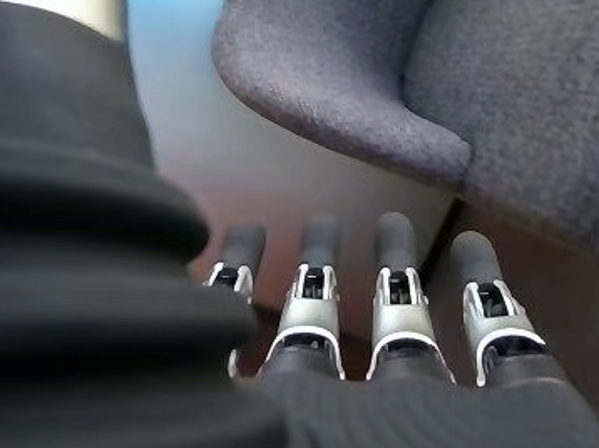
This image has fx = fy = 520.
Of the two, the spot at (542, 219) and the spot at (154, 94), which is closest to the camera? Reply in plain English. the spot at (542, 219)
What is the Euclidean distance between the spot at (154, 94) and the spot at (318, 209)? A rough figure will do. Reply in plain English. Looks like 0.47 m.
What distance is the spot at (158, 121) from the camera at? A rough figure will do. Reply in plain English. It's 1.14 m away.
Find the depth of the spot at (307, 321). A rough figure will do. Reply in plain English. Roughly 0.13 m from the viewpoint.
Which of the spot at (312, 116) and the spot at (318, 209) is the camera farther from? Reply in plain English. The spot at (318, 209).
What's the range from the camera to the spot at (258, 142)? A rough figure will do. Reply in plain English. Roughly 1.20 m from the viewpoint.
